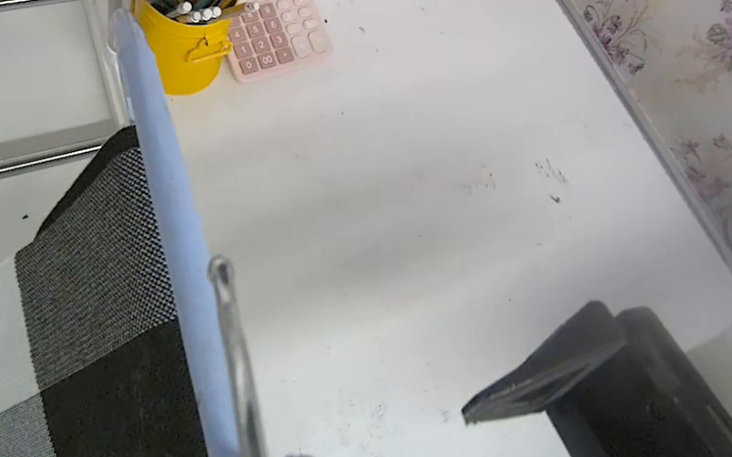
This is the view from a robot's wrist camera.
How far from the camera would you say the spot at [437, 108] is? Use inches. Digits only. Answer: 27.7
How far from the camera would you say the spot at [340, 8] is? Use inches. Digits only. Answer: 27.4
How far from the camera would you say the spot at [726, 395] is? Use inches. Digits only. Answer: 11.2
